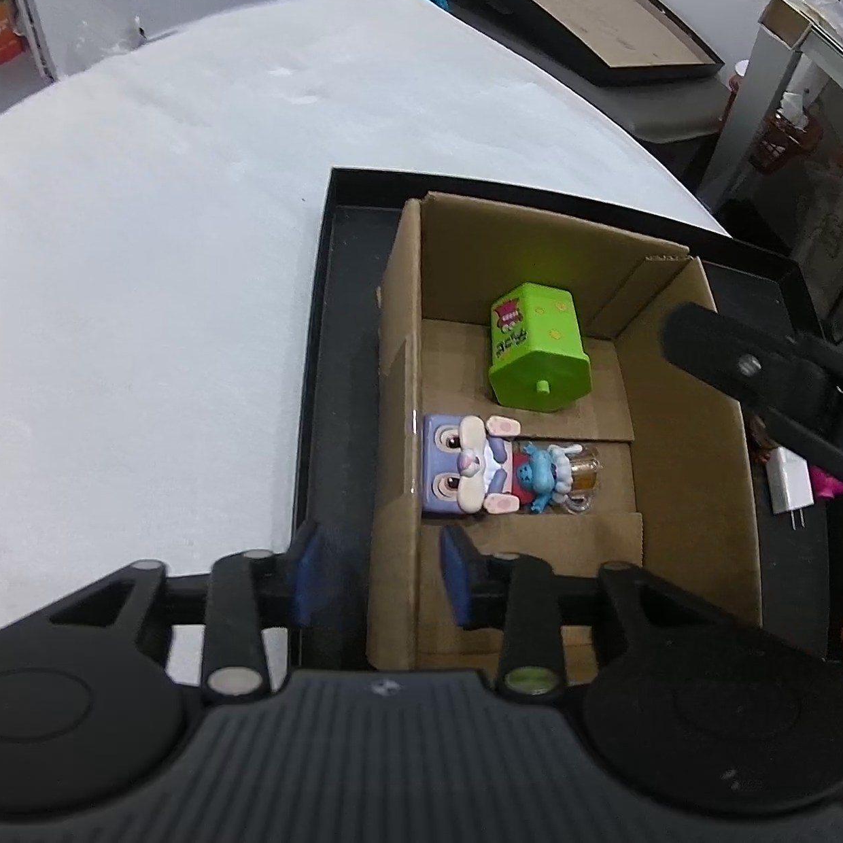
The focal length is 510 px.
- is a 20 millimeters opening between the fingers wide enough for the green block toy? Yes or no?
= no
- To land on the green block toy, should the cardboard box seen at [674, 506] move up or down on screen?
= up
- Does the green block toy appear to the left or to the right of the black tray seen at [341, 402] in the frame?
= right
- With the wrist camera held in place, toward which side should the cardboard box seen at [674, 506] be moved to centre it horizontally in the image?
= left
